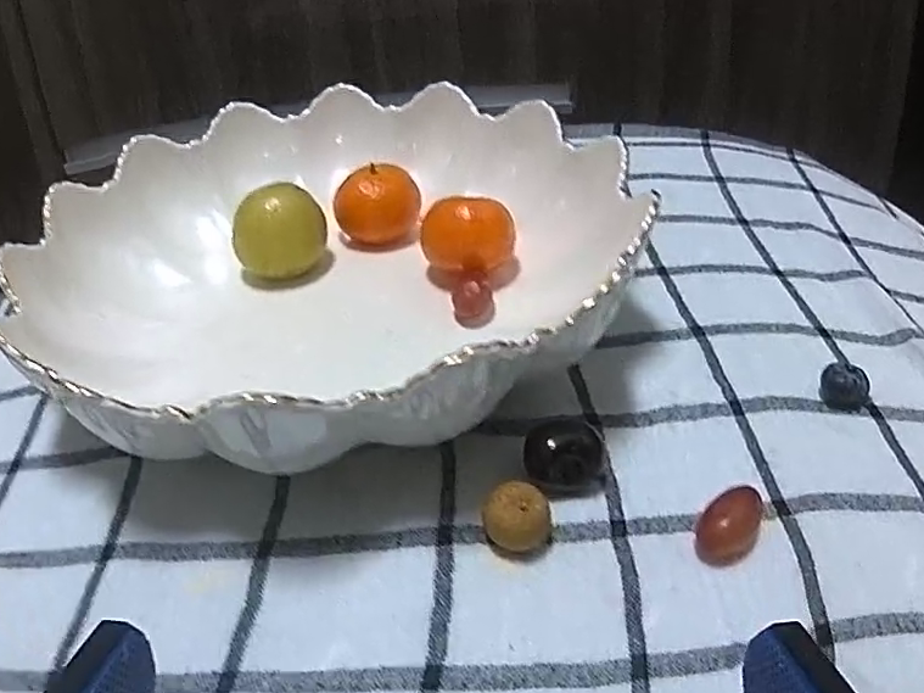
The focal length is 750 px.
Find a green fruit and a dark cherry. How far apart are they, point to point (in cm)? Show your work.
Green fruit: pixel (281, 229), depth ~ 34.3 cm
Dark cherry: pixel (564, 456), depth ~ 25.0 cm
Offset across the image ~ 15.6 cm
Depth offset = 34.3 - 25.0 = 9.3 cm
Distance = sqrt(offset across the image**2 + depth offset**2) = sqrt(15.6**2 + 9.3**2) = 18.2 cm
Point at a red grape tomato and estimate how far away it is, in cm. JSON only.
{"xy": [727, 527], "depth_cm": 22.6}
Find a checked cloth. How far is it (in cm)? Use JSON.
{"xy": [334, 686], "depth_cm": 20.8}
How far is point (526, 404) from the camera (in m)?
0.296
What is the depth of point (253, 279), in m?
0.369
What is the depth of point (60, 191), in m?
0.329
